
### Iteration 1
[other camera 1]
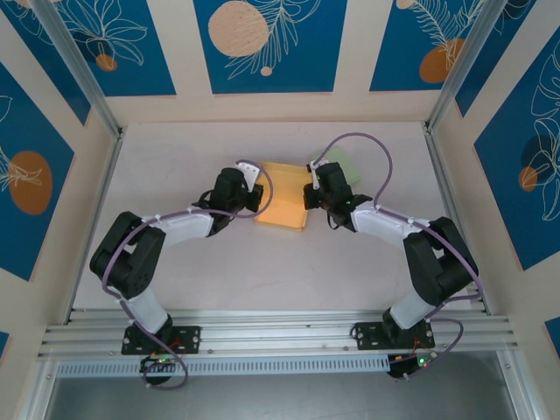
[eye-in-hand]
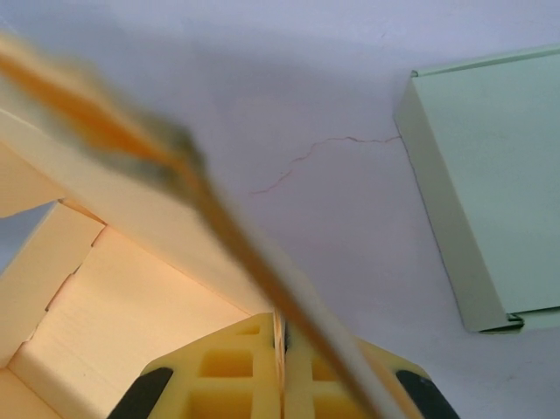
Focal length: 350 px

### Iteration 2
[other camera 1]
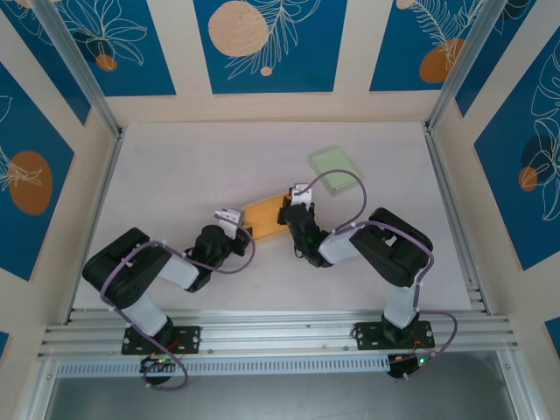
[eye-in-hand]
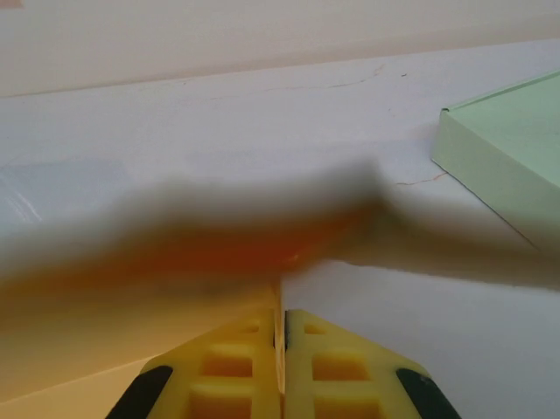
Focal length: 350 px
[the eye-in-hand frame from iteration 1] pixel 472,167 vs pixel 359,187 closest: Pixel 472,167
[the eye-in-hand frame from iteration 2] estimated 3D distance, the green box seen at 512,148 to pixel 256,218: 161 mm
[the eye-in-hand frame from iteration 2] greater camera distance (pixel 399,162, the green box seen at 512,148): Pixel 399,162
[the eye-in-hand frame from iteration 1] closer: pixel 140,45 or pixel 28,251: Pixel 28,251
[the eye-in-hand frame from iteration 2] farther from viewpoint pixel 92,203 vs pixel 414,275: Pixel 92,203
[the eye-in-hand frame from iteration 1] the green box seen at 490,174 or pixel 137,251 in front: The green box seen at 490,174
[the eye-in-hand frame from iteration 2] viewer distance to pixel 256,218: 245 mm
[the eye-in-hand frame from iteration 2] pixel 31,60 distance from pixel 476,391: 622 mm
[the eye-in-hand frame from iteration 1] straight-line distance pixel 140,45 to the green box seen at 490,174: 293 mm
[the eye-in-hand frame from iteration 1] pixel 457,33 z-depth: 270 mm
